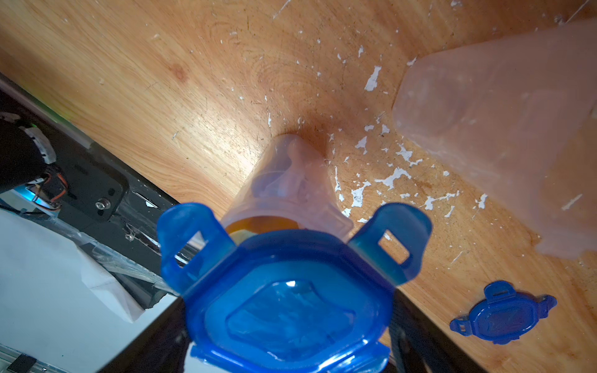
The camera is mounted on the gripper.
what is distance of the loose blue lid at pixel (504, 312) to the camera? 11.1 inches or so.
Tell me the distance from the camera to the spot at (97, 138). Close to 8.6 inches.
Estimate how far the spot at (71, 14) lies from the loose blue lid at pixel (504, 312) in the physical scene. Around 22.4 inches, point to point.
